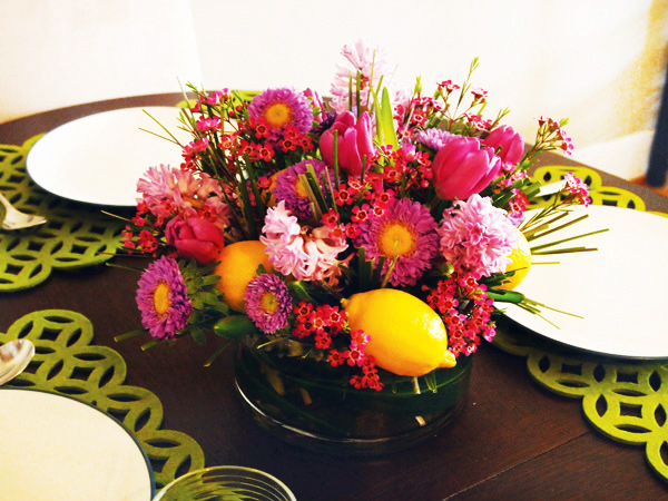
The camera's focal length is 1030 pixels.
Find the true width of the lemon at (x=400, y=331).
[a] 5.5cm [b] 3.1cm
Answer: [a] 5.5cm
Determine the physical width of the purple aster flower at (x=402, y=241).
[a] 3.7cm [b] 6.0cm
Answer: [b] 6.0cm
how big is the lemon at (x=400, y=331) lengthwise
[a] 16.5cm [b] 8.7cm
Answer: [b] 8.7cm
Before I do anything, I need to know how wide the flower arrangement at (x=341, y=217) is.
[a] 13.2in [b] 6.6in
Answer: [a] 13.2in
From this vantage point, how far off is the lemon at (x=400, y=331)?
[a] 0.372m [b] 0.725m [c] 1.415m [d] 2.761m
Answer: [b] 0.725m
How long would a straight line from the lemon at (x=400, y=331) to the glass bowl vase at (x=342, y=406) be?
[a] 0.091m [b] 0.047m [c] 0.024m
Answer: [a] 0.091m
